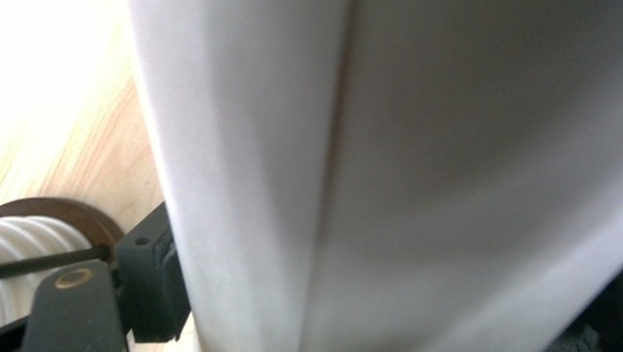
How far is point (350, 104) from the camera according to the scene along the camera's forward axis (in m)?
0.09

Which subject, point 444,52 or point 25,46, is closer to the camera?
point 444,52

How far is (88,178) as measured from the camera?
0.20 meters

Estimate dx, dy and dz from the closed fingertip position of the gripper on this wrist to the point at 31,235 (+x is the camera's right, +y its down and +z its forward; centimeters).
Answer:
(-14.7, 2.2, 4.2)

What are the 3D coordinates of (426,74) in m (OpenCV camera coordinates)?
(0.032, -0.028, 0.088)

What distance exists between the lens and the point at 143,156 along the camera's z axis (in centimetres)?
20.1

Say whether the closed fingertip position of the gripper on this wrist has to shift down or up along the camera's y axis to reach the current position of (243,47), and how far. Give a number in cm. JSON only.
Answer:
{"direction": "up", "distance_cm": 4.3}

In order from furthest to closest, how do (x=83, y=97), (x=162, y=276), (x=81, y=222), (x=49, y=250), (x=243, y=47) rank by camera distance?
(x=83, y=97) > (x=81, y=222) > (x=49, y=250) > (x=243, y=47) > (x=162, y=276)

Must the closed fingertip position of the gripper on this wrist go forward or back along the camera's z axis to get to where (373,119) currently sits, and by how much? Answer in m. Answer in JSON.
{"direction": "back", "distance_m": 0.028}

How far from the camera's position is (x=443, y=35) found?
90 millimetres

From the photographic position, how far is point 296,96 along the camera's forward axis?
0.285 feet

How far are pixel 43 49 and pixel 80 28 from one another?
2.7 cm

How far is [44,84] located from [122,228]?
108mm

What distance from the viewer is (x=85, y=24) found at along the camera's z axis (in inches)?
8.24

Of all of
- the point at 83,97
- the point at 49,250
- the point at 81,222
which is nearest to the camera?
the point at 49,250

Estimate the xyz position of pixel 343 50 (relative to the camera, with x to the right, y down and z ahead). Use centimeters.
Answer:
(0.9, -3.5, 8.9)

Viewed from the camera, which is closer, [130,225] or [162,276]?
[162,276]

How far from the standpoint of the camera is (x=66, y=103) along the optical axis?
0.20 metres

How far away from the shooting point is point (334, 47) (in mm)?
89

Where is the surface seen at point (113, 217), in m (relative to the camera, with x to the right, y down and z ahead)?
(-0.123, 0.026, 0.196)

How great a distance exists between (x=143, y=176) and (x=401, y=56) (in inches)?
6.87

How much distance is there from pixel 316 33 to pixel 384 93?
2.6 cm

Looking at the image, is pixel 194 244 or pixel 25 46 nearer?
pixel 194 244

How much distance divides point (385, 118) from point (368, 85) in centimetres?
1.0

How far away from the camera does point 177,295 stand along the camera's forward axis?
0.166ft

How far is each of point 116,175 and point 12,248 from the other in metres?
0.07

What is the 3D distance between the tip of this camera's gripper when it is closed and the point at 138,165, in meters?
0.15
